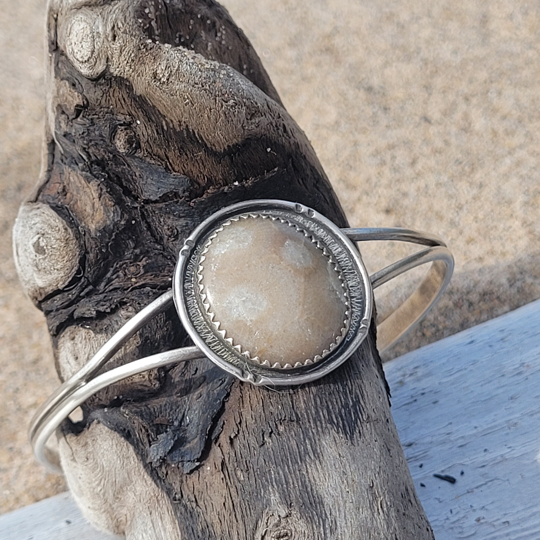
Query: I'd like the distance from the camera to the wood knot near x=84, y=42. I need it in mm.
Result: Approx. 108 mm.
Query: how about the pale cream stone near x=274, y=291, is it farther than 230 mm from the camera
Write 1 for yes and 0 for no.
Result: 0
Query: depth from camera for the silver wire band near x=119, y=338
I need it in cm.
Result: Approx. 10.8 cm.
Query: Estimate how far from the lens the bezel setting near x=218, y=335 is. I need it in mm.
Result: Approx. 108 mm.
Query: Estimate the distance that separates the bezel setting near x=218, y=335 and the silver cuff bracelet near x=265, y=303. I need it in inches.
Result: Approx. 0.3 in.
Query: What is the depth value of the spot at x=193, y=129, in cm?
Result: Approx. 11.0 cm.
